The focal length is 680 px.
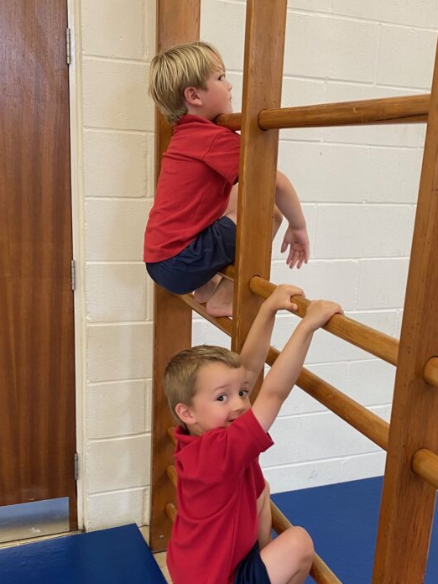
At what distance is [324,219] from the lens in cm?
273

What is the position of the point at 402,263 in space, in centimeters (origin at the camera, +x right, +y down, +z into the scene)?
(78, -12, 289)

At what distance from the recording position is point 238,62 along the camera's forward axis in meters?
2.49

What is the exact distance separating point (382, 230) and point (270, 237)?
127 centimetres

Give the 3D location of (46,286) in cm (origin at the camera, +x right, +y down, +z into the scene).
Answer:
(-61, -2, 245)

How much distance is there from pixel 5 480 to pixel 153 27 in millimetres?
1699

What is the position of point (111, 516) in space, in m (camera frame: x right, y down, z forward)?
(-0.43, 0.89, 2.67)

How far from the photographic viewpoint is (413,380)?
3.44ft

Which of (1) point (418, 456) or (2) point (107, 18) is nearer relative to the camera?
(1) point (418, 456)

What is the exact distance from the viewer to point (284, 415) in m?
2.86

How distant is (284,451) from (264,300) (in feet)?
4.75

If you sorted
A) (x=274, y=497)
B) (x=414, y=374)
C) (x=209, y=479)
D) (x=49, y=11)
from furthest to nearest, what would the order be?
(x=274, y=497)
(x=49, y=11)
(x=209, y=479)
(x=414, y=374)

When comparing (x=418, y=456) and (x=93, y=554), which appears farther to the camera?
(x=93, y=554)

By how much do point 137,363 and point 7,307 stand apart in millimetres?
502

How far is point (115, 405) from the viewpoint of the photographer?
258 cm

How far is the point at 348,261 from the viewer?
2804mm

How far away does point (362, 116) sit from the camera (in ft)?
3.90

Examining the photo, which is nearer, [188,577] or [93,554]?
[188,577]

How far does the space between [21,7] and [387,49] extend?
1.34 m

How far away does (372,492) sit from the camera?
291cm

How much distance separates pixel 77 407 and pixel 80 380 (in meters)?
0.11

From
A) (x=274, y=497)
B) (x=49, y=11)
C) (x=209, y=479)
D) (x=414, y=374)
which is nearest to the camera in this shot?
(x=414, y=374)

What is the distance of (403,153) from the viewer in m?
2.78
